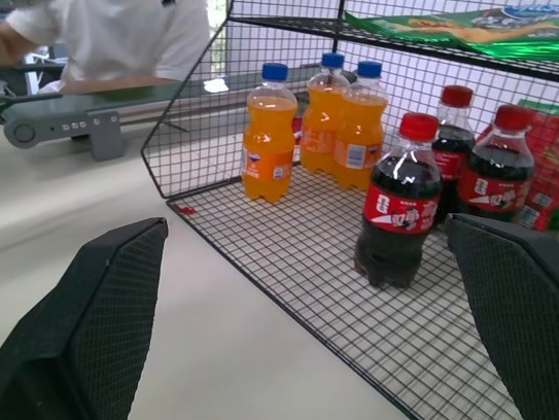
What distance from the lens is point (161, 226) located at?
9.7 centimetres

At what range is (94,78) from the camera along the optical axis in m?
0.898

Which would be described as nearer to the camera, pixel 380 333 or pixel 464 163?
pixel 380 333

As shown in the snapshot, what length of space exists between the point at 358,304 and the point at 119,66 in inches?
31.44

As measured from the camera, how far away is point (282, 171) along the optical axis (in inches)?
18.46

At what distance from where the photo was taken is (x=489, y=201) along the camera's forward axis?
1.259 ft

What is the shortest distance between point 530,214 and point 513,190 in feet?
0.411

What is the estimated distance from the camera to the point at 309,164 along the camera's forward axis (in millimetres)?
566

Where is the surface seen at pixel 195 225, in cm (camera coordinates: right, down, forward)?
(-9.0, 1.7, 43.4)

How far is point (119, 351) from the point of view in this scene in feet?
0.233

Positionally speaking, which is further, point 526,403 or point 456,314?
point 456,314

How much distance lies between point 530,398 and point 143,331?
0.245 feet

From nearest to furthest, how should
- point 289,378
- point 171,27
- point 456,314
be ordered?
1. point 289,378
2. point 456,314
3. point 171,27

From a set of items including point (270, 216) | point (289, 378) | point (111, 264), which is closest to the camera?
point (111, 264)

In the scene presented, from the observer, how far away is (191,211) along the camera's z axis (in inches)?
18.06

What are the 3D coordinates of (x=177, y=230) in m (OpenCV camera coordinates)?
(-0.107, 0.021, 0.427)

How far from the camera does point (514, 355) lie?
3.03 inches

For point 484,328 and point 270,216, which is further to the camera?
point 270,216

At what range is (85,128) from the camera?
517 millimetres

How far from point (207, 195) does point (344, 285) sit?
21.0cm

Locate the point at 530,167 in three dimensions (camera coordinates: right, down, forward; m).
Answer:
(0.230, -0.039, 0.375)

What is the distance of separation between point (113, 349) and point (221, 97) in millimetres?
620

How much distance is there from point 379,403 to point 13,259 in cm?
33.3
